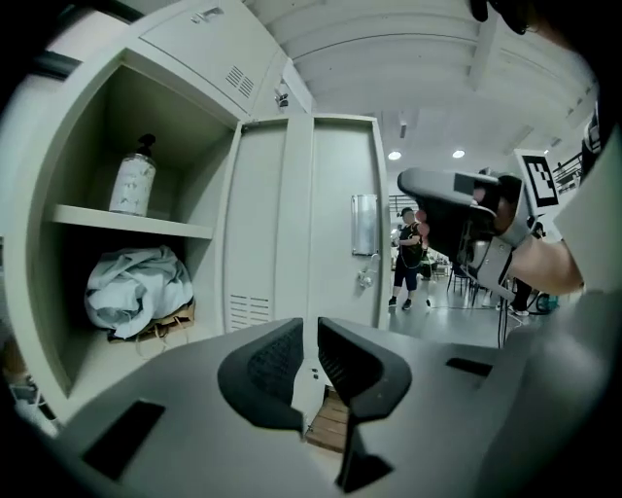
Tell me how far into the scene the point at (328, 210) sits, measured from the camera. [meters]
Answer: It's about 0.213 meters away.
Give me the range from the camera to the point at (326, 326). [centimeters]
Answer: Estimated at 9.5 centimeters.
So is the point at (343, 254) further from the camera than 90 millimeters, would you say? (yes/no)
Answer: yes
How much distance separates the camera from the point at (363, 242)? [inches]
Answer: About 8.1 inches from the camera.
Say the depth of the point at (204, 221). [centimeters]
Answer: Roughly 27.7 centimeters from the viewpoint.
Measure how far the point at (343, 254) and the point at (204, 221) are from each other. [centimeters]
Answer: It's about 29.5 centimeters.
